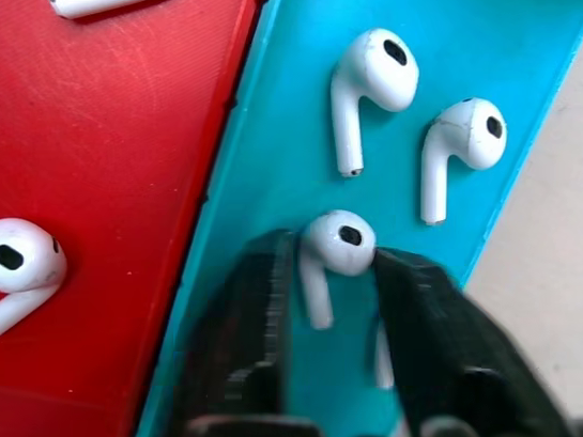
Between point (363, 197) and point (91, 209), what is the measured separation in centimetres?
6.2

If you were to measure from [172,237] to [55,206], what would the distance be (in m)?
0.027

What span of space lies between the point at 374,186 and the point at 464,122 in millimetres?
25

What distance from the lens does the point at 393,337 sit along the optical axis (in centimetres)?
8.5

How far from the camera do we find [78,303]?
0.099 metres

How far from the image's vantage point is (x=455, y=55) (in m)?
0.099

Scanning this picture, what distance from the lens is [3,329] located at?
0.311ft

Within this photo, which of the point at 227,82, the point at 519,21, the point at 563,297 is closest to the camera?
the point at 227,82

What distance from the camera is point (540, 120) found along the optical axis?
0.349 feet

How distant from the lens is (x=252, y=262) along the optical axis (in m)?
0.081

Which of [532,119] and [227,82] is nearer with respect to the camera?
[227,82]

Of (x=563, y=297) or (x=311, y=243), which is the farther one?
(x=563, y=297)

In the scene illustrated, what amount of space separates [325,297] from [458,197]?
44 millimetres

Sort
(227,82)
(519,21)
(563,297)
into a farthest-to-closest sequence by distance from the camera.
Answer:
(563,297)
(519,21)
(227,82)

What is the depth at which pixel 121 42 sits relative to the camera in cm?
8.8

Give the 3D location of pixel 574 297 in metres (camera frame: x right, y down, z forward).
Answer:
(0.085, 0.024, 0.122)

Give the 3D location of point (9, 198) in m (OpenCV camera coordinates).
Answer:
(-0.061, -0.004, 0.092)

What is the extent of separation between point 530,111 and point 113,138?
10.0cm

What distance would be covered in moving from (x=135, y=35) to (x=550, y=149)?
0.106 metres

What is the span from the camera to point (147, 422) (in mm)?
88

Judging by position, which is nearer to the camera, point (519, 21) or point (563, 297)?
point (519, 21)

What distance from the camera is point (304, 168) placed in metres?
0.097

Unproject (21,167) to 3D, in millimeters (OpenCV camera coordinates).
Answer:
(-57, -11, 91)
